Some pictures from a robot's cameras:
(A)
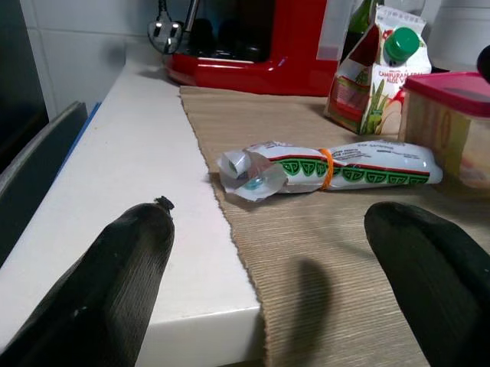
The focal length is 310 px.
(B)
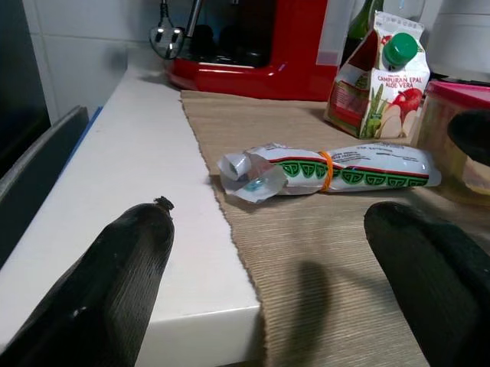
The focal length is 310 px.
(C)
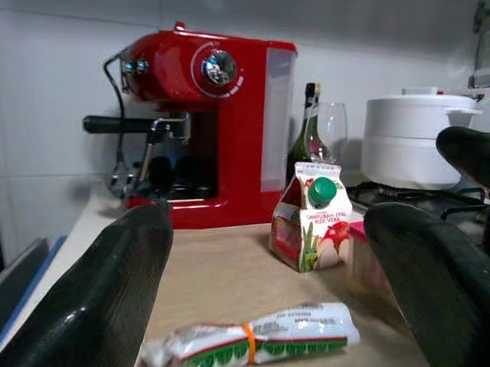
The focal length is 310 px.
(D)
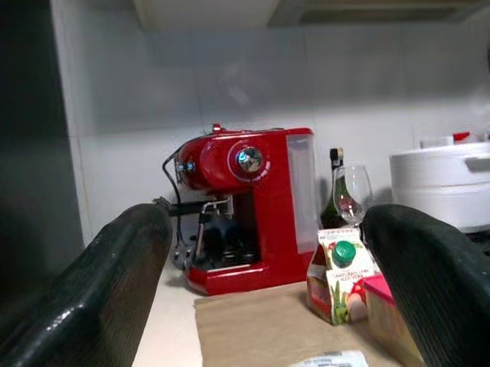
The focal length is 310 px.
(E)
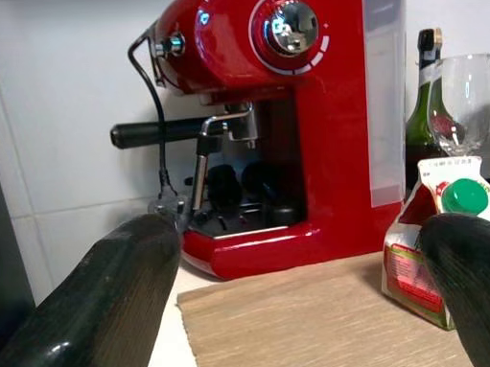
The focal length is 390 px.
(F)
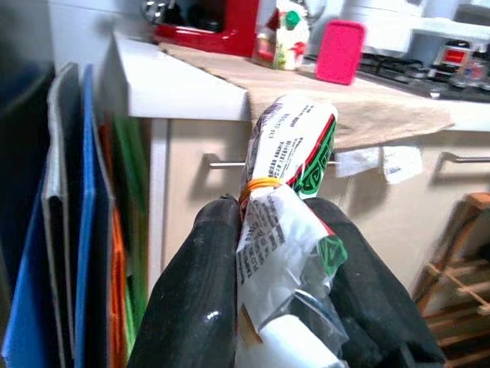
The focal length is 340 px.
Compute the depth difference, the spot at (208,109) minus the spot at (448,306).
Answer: -46.1 cm
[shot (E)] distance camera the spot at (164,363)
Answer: 26.9 cm
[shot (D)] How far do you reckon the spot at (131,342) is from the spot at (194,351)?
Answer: 33.6 cm
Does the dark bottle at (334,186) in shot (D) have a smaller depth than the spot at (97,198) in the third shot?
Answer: no
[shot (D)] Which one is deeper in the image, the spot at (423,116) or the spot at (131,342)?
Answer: the spot at (423,116)
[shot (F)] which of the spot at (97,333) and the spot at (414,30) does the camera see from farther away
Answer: the spot at (414,30)
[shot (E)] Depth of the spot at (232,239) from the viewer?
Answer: 38.8 cm
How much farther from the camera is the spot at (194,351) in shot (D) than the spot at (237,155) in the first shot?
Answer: 19.1 cm
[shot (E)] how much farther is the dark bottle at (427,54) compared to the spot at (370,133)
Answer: 14.3 cm
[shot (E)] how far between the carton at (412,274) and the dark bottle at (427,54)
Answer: 36.7 cm
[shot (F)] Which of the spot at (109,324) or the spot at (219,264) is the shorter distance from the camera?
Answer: the spot at (219,264)
